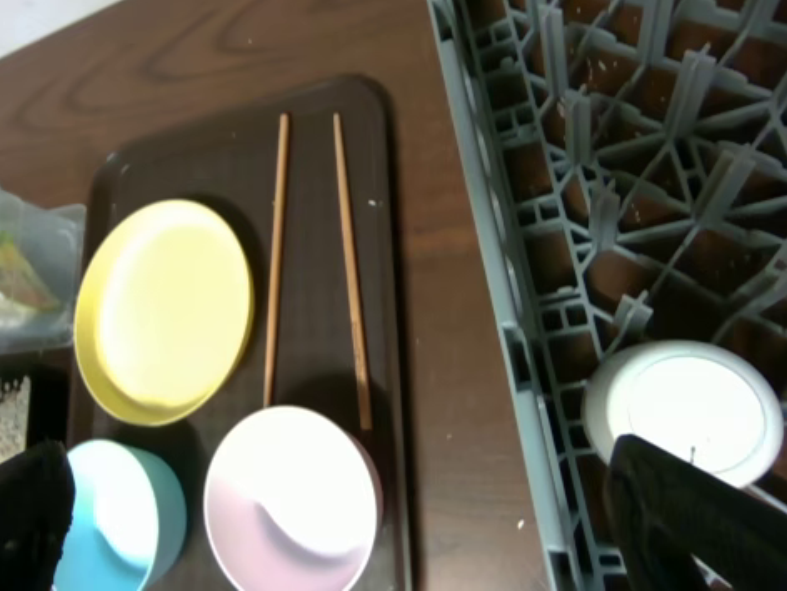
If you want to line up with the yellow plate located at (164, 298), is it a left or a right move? left
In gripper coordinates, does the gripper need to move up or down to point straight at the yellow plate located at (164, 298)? down
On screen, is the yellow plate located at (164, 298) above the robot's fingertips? yes
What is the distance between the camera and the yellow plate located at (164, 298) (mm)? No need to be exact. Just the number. 458
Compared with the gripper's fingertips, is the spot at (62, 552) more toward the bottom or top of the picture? bottom
